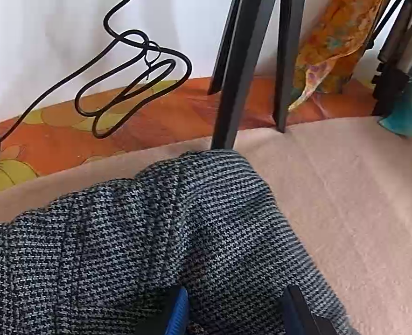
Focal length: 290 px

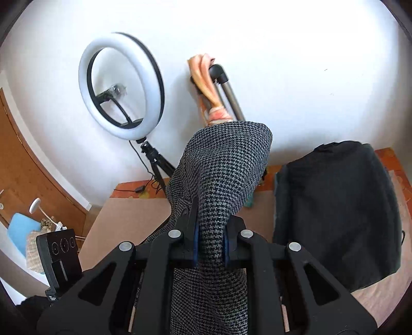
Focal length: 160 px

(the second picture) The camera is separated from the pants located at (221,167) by 9.8 centimetres.
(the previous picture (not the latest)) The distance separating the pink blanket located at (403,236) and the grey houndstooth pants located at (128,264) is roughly 20.1 centimetres.
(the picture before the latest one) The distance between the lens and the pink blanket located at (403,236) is 18.2 centimetres.
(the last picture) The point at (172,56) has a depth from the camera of 26.6 centimetres.
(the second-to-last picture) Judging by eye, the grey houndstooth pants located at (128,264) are 11.4 centimetres from the camera.
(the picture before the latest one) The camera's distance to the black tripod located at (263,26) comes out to 15.2 centimetres.
